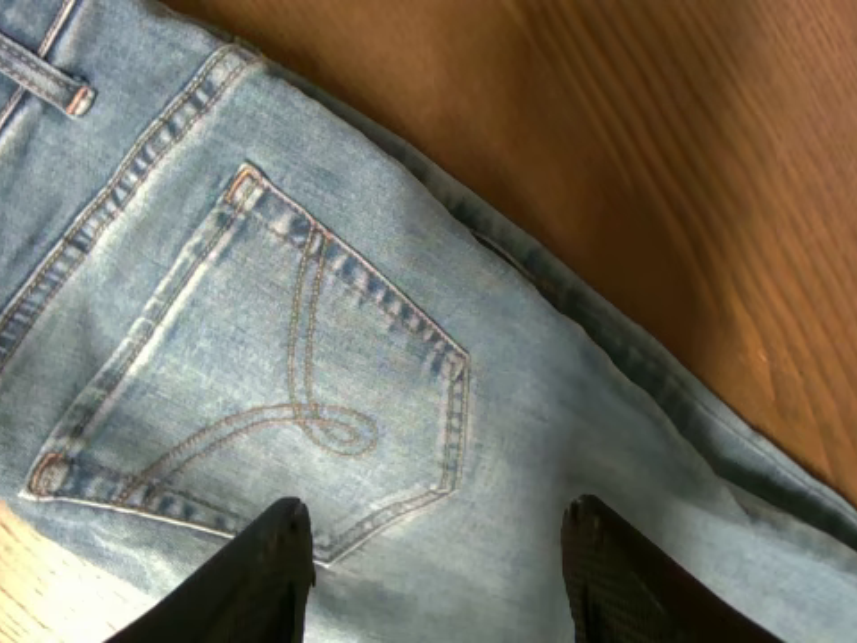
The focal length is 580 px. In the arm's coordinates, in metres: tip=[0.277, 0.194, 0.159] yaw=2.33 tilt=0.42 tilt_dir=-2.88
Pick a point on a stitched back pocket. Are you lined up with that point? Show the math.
Stitched back pocket: at (277, 390)
Where the gripper would land: (363, 376)
Error right in the picture ≈ -0.034 m
Error up in the picture ≈ -0.005 m
Picture right, in the arm's axes = (cos(yaw), sin(yaw)) = (cos(2.33), sin(2.33)) = (-0.688, 0.725)
Picture up, in the arm's axes = (-sin(yaw), cos(yaw)) = (-0.725, -0.688)
Move = error right × picture right + error up × picture up = -0.034 × (-0.688, 0.725) + (-0.005) × (-0.725, -0.688) = (0.027, -0.021) m
Target = tip + move = (0.277, 0.194) + (0.027, -0.021) = (0.304, 0.173) m
Length of the move = √(0.027² + (-0.021)²) = 0.034 m
Lined up (within 0.02 m)? 0.034 ≥ 0.02, so no
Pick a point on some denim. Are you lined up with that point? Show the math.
Denim: at (209, 315)
Where the gripper would land: (363, 376)
Error right in the picture ≈ -0.057 m
Error up in the picture ≈ 0.025 m
Picture right, in the arm's axes = (cos(yaw), sin(yaw)) = (cos(2.33), sin(2.33)) = (-0.688, 0.725)
Picture up, in the arm's axes = (-sin(yaw), cos(yaw)) = (-0.725, -0.688)
Move = error right × picture right + error up × picture up = -0.057 × (-0.688, 0.725) + 0.025 × (-0.725, -0.688) = (0.021, -0.059) m
Target = tip + move = (0.277, 0.194) + (0.021, -0.059) = (0.298, 0.135) m
Length of the move = √(0.021² + (-0.059)²) = 0.063 m
Lined up (within 0.02 m)? 0.063 ≥ 0.02, so no
